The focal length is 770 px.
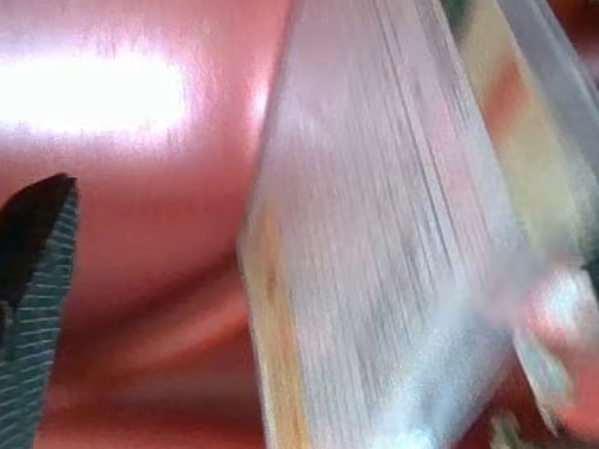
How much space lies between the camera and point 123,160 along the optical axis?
0.27 metres

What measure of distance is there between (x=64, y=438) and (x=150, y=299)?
0.07m

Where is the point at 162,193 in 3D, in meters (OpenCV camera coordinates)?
(-0.051, -0.012, 0.283)

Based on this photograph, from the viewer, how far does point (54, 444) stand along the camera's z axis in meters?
0.30

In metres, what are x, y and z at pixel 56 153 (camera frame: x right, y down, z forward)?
(-0.085, -0.025, 0.265)

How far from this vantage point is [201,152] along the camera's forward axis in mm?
271

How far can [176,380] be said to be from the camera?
0.32 meters

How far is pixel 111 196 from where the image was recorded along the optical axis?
28.2 centimetres

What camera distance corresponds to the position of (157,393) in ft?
1.04

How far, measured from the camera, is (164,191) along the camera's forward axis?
28.3 cm

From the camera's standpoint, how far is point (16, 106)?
0.822ft

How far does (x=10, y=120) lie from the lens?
0.26 metres

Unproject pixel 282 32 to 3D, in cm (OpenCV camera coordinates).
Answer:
(-0.5, -5.9, 23.8)
